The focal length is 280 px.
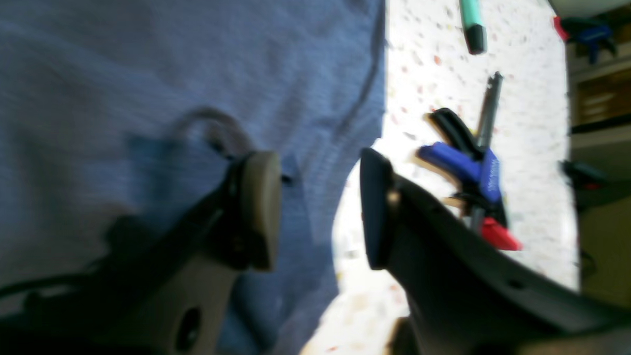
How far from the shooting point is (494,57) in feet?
1.316

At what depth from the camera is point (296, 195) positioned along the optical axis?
19.6 centimetres

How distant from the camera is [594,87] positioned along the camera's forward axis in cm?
125.7

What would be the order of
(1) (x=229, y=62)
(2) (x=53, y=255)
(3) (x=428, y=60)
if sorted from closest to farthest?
1. (2) (x=53, y=255)
2. (1) (x=229, y=62)
3. (3) (x=428, y=60)

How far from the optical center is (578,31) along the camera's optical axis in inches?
22.52

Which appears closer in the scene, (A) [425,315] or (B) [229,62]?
(A) [425,315]

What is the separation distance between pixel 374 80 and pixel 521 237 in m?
0.292

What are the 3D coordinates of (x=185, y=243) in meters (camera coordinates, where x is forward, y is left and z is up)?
(0.067, 0.031, -0.016)

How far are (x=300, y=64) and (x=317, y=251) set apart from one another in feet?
0.457

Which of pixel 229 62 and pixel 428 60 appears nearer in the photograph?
pixel 229 62

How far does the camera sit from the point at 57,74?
13.1cm

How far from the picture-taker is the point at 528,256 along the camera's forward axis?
0.372 m

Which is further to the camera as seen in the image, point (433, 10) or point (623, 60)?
point (623, 60)

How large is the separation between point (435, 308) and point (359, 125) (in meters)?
0.187

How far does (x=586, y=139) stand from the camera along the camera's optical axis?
4.003 feet

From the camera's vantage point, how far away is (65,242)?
129mm

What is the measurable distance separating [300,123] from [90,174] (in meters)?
0.127

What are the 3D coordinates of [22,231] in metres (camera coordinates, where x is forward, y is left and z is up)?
(0.121, 0.126, -0.023)

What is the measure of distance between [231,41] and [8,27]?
105mm

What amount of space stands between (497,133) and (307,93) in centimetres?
29.4

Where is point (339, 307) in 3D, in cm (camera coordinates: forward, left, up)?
(20.8, -1.7, -9.5)

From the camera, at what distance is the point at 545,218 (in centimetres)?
41.5

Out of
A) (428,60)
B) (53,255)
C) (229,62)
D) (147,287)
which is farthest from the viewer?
(428,60)
